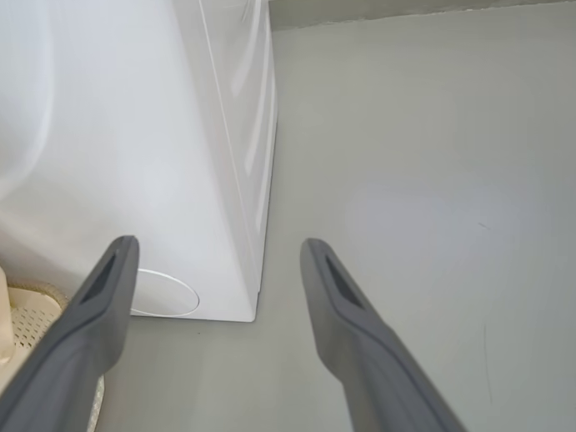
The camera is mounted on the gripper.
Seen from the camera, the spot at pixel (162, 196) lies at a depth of 30.6 centimeters.
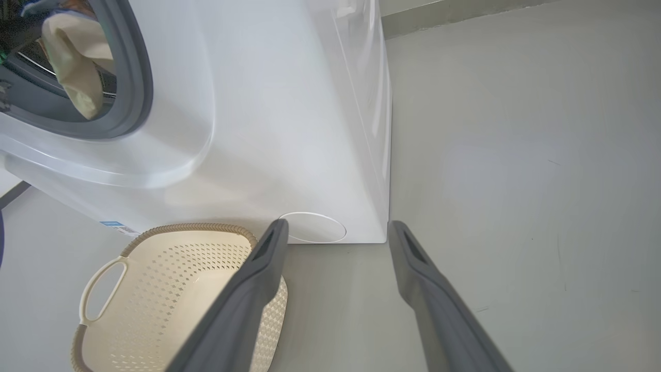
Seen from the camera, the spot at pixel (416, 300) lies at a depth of 7.6 centimeters.
